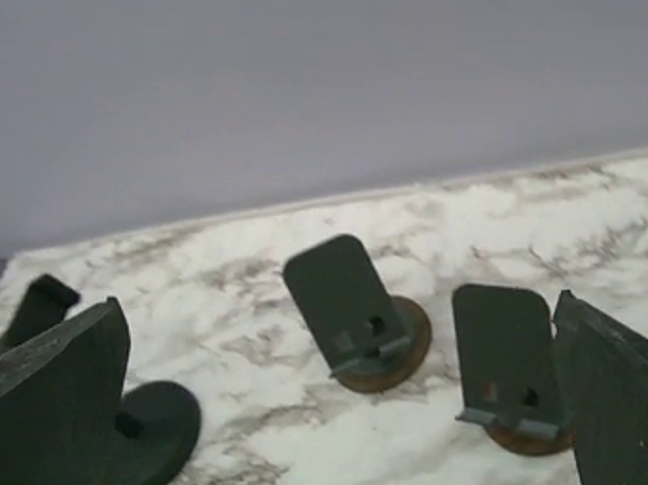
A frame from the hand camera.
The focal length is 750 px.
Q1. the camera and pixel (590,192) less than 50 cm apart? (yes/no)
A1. no

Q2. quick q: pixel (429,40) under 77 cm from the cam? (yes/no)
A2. yes

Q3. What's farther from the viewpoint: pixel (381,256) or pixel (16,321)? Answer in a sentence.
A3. It would be pixel (381,256).

